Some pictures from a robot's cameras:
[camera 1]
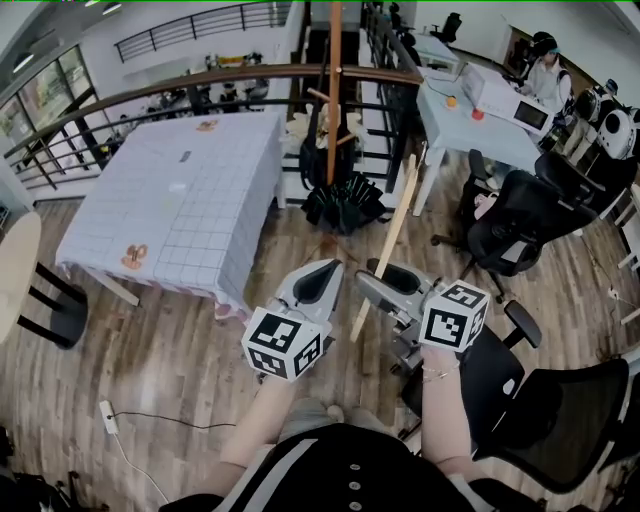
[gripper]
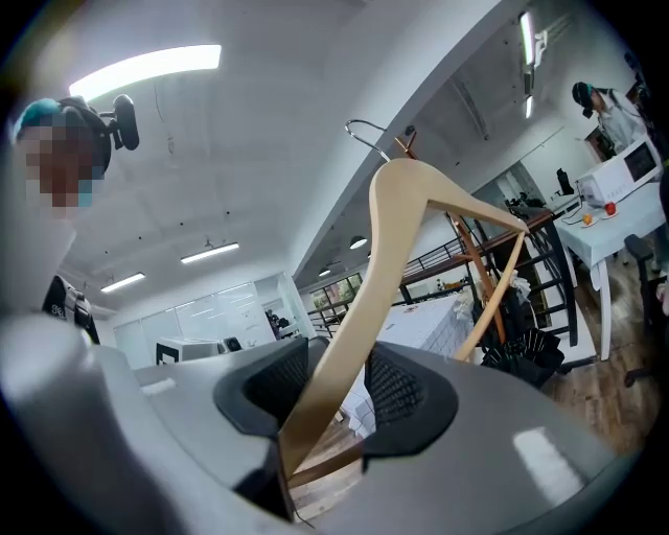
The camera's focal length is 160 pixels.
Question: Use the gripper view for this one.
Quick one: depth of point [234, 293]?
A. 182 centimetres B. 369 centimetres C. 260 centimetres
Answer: B

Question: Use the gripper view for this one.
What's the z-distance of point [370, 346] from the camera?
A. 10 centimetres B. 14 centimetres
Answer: A

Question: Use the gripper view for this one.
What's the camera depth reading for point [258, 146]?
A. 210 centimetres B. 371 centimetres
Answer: A

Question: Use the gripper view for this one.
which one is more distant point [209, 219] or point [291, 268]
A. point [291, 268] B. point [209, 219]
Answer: A

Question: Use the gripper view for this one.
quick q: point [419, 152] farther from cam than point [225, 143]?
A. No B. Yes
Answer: B

